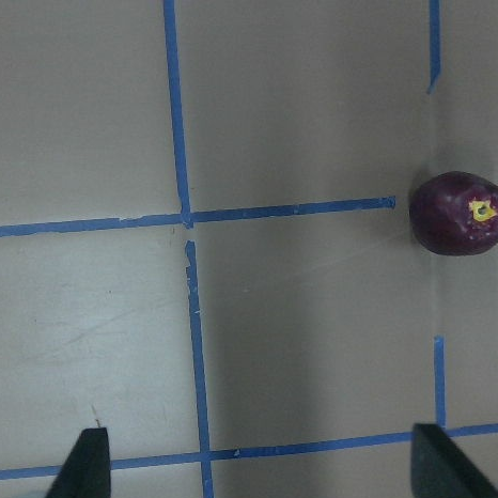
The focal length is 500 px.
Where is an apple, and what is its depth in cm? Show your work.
Position in the image: (460, 213)
Edge pixels: (459, 172), (459, 255)
Size in the image = 255 - 172 = 83 px
Actual size ≈ 7.1 cm
Depth = focal length * actual size / size in the image = 500 * 7.1 / 83 = 42.8 cm
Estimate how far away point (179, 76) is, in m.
0.451
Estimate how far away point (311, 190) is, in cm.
46.8
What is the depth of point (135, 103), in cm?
45.2
